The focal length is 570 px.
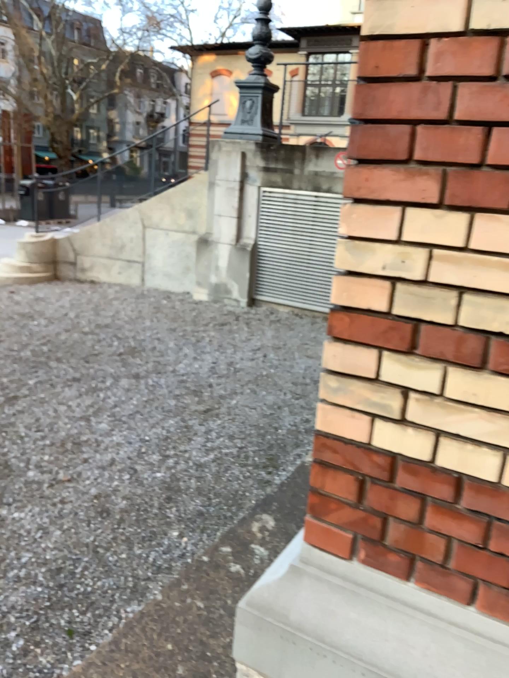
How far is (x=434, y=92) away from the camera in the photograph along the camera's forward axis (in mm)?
988

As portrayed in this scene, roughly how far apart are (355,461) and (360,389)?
0.16 metres

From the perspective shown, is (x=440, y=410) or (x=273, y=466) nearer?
(x=440, y=410)

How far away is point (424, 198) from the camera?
1.03 metres

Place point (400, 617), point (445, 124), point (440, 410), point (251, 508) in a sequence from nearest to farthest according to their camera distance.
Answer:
point (445, 124) → point (440, 410) → point (400, 617) → point (251, 508)

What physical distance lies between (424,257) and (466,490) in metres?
0.46

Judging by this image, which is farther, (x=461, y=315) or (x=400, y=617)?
(x=400, y=617)

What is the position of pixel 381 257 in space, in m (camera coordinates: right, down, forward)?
(0.25, -0.14, 1.09)

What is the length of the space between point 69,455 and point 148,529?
0.93 meters

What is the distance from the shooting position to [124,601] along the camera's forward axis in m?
2.31

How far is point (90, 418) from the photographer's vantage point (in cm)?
400

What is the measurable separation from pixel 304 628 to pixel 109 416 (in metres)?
3.03

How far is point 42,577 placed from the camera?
7.93 ft

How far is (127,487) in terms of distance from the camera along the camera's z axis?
10.3ft

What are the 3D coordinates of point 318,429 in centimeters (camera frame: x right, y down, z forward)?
(14, 21, 124)

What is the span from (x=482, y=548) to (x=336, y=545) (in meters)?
0.31

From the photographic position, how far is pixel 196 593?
236 centimetres

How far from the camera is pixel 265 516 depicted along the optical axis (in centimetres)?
294

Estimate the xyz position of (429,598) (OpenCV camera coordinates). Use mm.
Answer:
(370, 561, 1191)

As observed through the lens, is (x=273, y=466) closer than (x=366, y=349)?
No

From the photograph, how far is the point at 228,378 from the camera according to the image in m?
4.96

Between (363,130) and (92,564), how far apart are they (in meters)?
2.23

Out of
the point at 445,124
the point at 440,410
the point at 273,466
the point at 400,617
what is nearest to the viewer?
the point at 445,124
